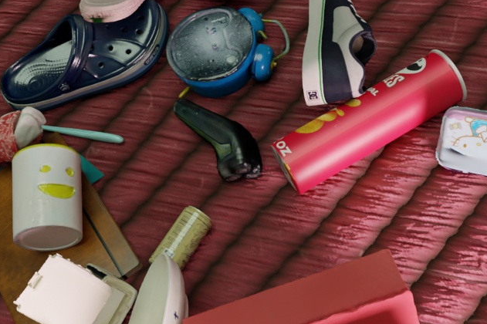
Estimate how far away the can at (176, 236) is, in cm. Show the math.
Edges: (192, 205), (153, 262)
True size across the view ≈ 8.0 cm
Size in pixels = √((192 - 153)² + (262 - 205)²) = 69 px
Focal length ≈ 710 px
Depth = focal length · true size / size in pixels = 710 · 8.0 / 69 = 82.3 cm
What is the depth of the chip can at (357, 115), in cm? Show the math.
Edges: (282, 172), (458, 70)
True size across the view ≈ 23.5 cm
Size in pixels = √((458 - 282)² + (172 - 70)²) = 203 px
Depth = focal length · true size / size in pixels = 710 · 23.5 / 203 = 82.2 cm
